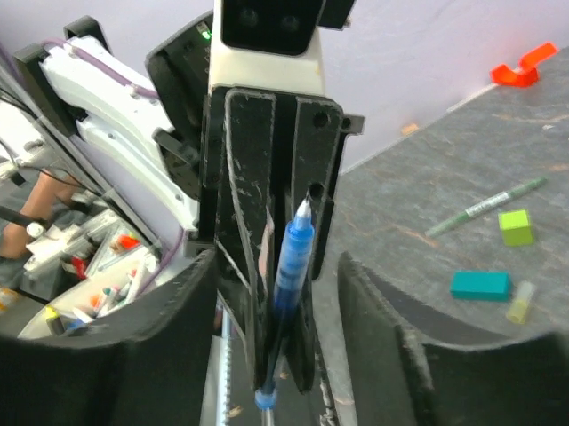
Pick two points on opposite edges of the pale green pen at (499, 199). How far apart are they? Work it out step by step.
Actual size: about 14.5 cm
Opposite edges: (425, 234), (545, 178)
Size in pixels = sqrt((545 - 425)^2 + (234 - 178)^2) = 132 px
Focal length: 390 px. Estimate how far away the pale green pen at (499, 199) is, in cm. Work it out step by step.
Depth = focal length * actual size / size in pixels = 390 * 14.5 / 132 = 42.8 cm
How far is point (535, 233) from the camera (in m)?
0.387
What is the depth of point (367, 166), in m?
0.678
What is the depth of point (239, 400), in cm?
41.4
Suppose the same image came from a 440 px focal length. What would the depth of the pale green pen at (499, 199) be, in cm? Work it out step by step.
Depth = focal length * actual size / size in pixels = 440 * 14.5 / 132 = 48.3 cm
